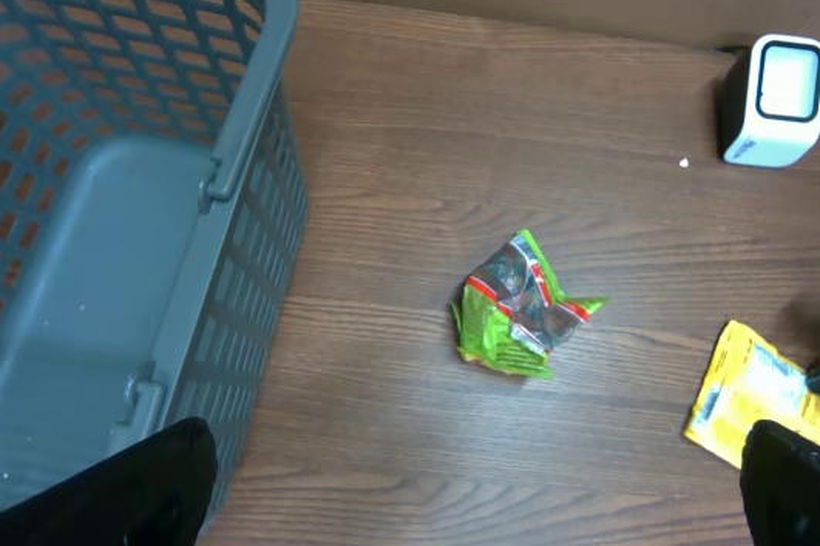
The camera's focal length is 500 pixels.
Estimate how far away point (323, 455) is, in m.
0.472
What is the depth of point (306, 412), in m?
0.481
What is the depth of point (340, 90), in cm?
58.3
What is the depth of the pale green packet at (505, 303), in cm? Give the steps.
Actual span ≈ 10.8 cm
Endpoints: (471, 273), (555, 346)
Span in the image = √((555 - 471)² + (346 - 273)²) = 111 px
Distance = focal length · actual span / span in the image = 500 · 10.8 / 111 = 48.6 cm
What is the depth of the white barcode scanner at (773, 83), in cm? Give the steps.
Actual span ≈ 14.1 cm
Endpoints: (764, 165), (779, 35)
Span in the image = √((779 - 764)² + (165 - 35)²) = 131 px
Distance = focal length · actual span / span in the image = 500 · 14.1 / 131 = 53.8 cm
